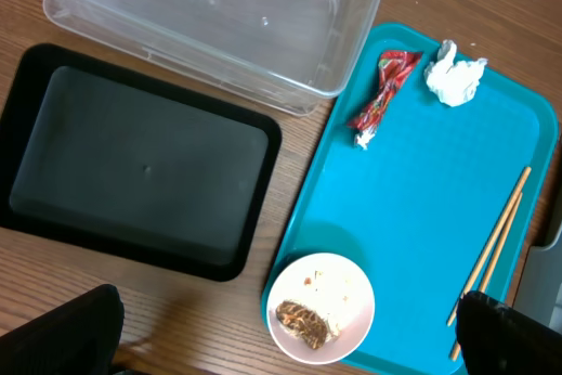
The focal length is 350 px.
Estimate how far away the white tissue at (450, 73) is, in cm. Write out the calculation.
Real size: about 6.6 cm
Edges: (430, 62), (476, 87)
Apparent size = sqrt((476 - 430)^2 + (87 - 62)^2) = 52 px
Distance = focal length * real size / apparent size = 350 * 6.6 / 52 = 44.4 cm
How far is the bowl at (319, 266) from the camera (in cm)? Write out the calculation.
Real size: about 12.1 cm
Edges: (266, 308), (374, 308)
Apparent size = 374 - 266 = 108 px
Distance = focal length * real size / apparent size = 350 * 12.1 / 108 = 39.2 cm
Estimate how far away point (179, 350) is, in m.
0.397
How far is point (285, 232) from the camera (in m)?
0.420
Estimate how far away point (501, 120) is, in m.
0.475
